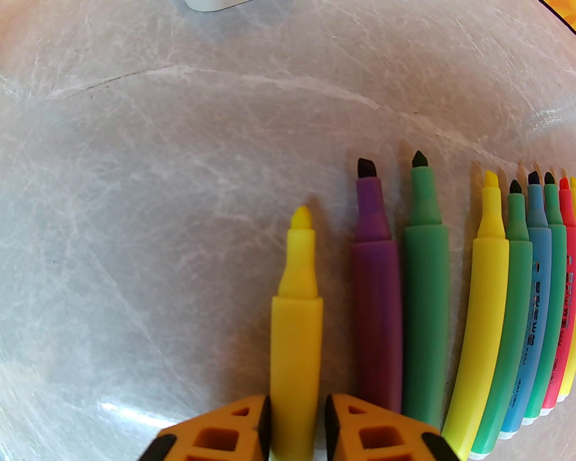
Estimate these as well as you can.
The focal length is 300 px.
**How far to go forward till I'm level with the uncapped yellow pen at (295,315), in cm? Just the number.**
0.6

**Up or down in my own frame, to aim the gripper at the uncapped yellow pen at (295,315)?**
up

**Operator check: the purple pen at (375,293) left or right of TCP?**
right

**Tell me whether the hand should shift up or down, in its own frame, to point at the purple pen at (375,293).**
up

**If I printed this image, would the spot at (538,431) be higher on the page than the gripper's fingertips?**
no

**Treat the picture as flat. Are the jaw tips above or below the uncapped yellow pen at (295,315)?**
below

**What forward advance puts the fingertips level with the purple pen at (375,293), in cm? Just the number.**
1.1

